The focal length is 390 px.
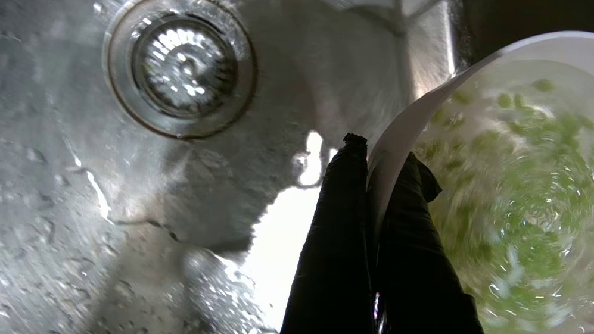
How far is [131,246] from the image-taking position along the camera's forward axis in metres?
0.36

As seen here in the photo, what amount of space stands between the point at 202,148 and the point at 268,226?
9.4 cm

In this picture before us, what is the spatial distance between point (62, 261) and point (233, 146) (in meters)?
0.18

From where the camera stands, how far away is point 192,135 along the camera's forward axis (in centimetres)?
34.9

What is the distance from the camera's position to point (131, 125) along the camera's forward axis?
0.34m

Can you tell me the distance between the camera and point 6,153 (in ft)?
1.10

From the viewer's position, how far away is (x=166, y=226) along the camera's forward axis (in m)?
0.36

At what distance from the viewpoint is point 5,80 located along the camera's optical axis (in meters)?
0.32

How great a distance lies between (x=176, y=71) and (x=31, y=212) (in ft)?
0.57

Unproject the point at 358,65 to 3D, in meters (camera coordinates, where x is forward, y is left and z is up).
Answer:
(0.351, -0.056, 0.091)

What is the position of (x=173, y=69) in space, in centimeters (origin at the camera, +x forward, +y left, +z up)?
(33.6, 10.1, 8.0)

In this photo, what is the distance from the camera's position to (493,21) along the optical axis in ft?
0.88

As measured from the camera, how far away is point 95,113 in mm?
337

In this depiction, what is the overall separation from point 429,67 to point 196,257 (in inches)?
10.94

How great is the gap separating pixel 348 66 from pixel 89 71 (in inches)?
8.42

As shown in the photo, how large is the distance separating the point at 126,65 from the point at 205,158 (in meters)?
0.10

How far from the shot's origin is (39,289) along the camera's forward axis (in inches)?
14.35

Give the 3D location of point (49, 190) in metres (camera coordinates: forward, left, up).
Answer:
(0.347, 0.208, -0.021)
